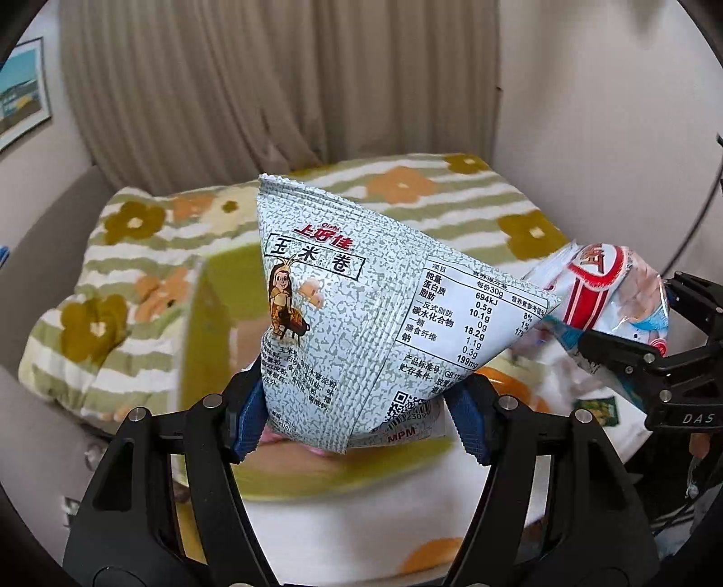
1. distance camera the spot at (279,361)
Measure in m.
0.083
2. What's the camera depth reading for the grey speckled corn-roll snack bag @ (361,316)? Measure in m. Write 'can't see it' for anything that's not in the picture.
0.074
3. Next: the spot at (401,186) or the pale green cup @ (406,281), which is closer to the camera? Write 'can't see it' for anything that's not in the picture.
can't see it
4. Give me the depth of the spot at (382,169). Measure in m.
1.136
